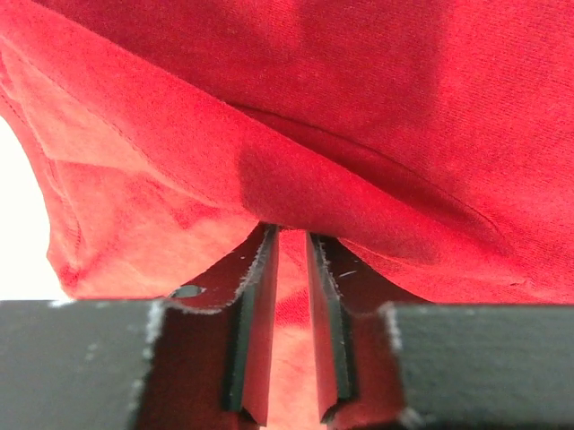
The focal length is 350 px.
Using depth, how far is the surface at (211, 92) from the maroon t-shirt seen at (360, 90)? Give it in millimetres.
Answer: 62 mm
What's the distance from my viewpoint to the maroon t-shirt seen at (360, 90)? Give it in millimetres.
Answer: 131 mm
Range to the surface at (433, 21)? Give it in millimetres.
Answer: 107 mm
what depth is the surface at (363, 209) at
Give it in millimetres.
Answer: 134 mm
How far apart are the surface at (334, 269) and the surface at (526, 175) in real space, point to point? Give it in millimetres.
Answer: 78 mm
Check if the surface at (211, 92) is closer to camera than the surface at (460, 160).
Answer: no
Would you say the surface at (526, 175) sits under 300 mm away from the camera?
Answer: yes
